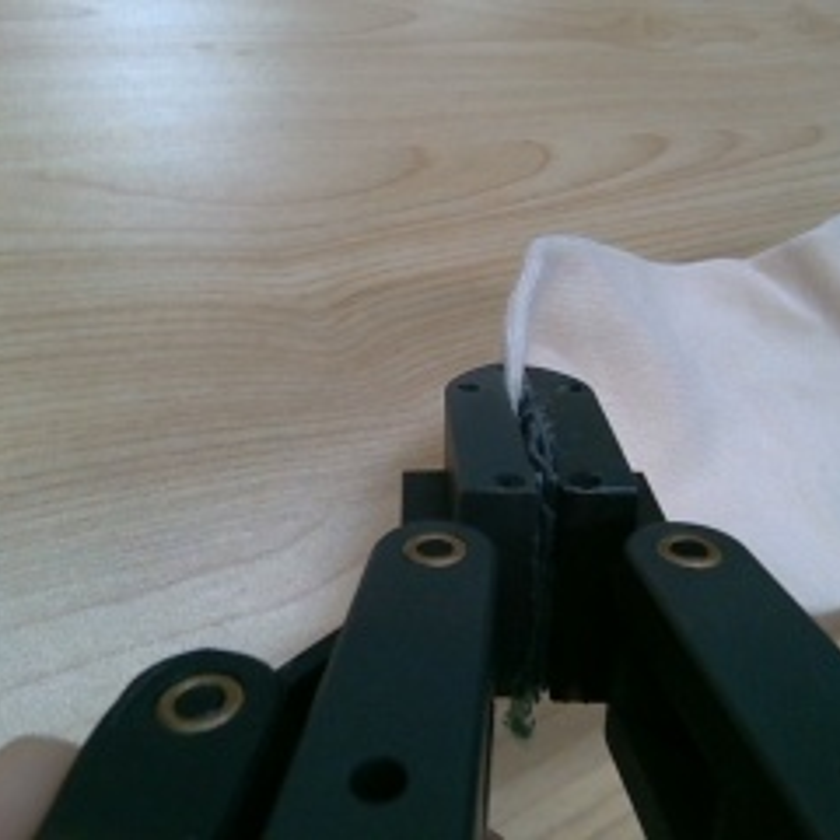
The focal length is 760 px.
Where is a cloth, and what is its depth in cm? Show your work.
Location: (820, 393)
Edges: (788, 243), (825, 609)
Size in the image = sqrt((825 - 788)^2 + (609 - 243)^2) = 368 px
Physical size ≈ 8.9 cm
Distance = focal length * physical size / size in the image = 760 * 8.9 / 368 = 18.4 cm
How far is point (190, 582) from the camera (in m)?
0.13
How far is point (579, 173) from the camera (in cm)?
22.9
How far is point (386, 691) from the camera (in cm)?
5.8
